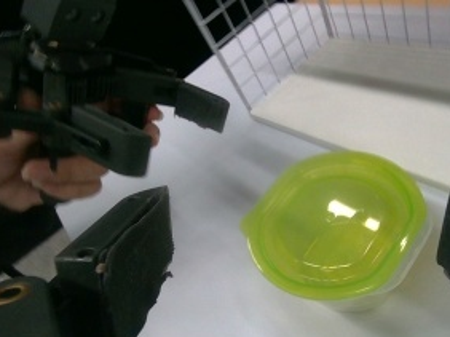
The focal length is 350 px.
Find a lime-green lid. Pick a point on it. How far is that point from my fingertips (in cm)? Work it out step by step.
Where the fingertips would meet: at (298, 211), depth ≈ 11.2 cm
Lime-green lid: at (340, 222), depth ≈ 21.2 cm
Ahead = object depth - fingertip depth = 21.2 - 11.2 = 10.0 cm
Right of the fingertips ≈ 3.4 cm
Down from the fingertips ≈ 1.3 cm
Distance = sqrt(ahead^2 + right^2 + down^2) = sqrt(10.0^2 + 3.4^2 + 1.3^2) = 10.6 cm
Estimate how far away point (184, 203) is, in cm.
37.0
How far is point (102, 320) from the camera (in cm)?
6.5
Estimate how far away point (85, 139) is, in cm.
17.1
